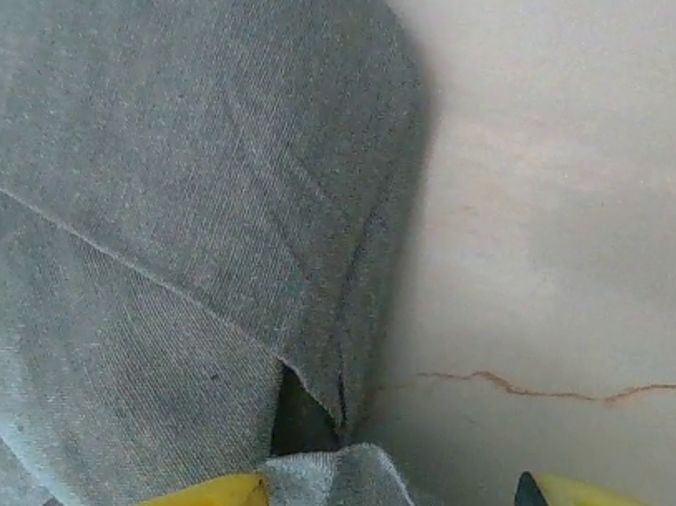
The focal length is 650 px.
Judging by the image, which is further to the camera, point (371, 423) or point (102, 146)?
point (371, 423)

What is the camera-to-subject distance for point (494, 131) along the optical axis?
0.437 ft

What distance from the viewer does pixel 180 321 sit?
0.12 m

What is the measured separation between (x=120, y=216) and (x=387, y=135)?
0.176 feet

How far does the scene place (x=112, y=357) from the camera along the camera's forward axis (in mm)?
122

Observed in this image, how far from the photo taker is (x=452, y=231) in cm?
13.7

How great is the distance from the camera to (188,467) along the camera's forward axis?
0.12m

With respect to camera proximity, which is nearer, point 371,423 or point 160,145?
point 160,145

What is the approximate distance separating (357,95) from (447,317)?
4.9 cm

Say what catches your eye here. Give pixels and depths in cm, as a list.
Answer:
- sleeve (156, 175): 11.6 cm

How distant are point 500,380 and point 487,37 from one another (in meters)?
0.07

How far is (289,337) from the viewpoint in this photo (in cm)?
11.7

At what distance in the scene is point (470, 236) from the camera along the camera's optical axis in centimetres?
13.5

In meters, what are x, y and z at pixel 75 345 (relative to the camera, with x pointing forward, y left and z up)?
(0.124, 0.049, -0.017)

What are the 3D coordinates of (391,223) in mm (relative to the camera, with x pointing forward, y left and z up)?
(137, -11, 6)

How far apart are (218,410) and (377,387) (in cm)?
3.9

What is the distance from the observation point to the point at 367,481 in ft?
0.33
